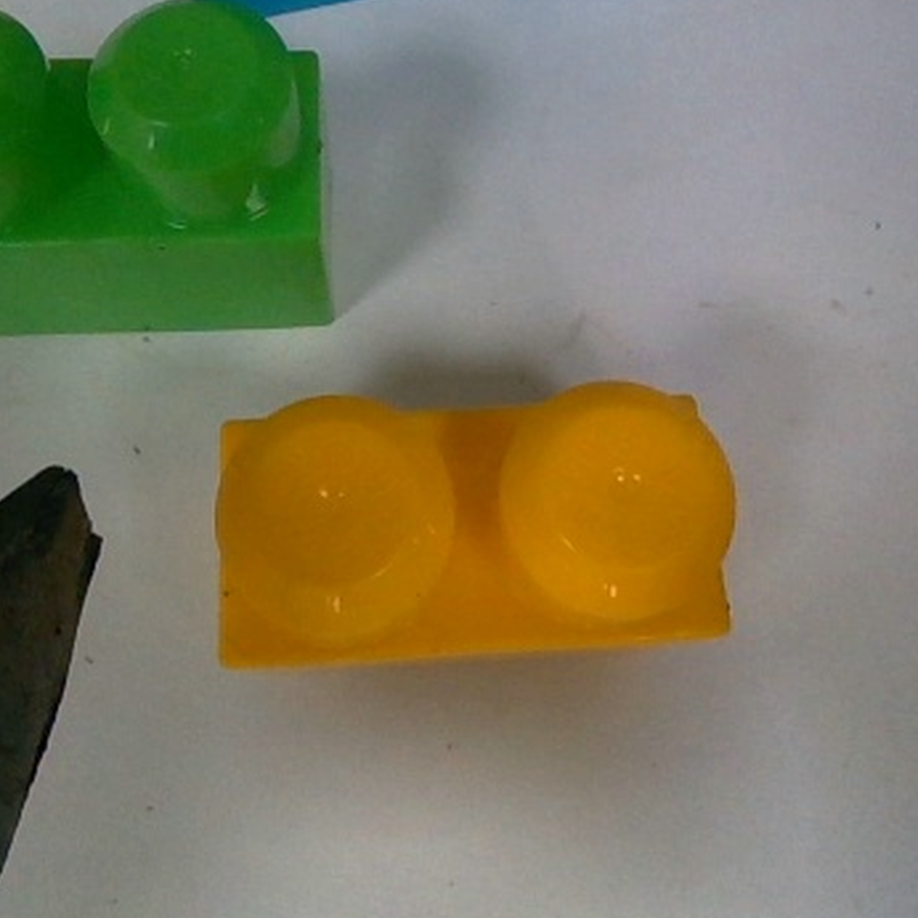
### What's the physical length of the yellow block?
5.7 cm.

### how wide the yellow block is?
3.0 cm.

